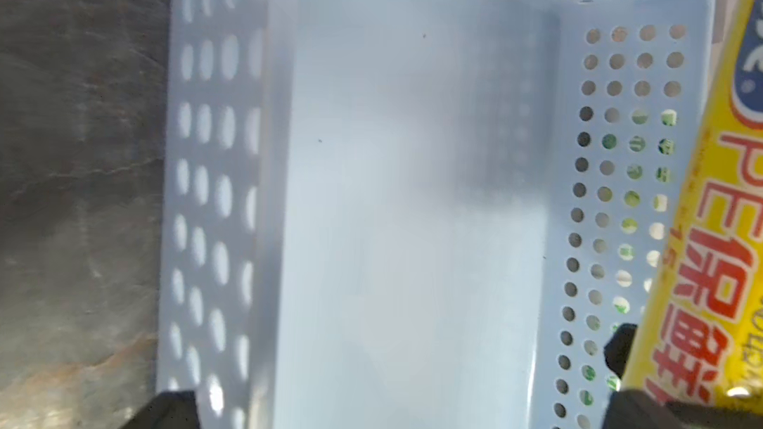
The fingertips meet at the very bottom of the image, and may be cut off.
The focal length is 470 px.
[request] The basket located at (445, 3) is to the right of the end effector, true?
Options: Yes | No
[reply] Yes
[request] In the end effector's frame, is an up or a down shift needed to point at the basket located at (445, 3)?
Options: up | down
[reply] up
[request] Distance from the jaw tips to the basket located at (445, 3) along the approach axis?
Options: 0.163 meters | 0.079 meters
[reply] 0.163 meters
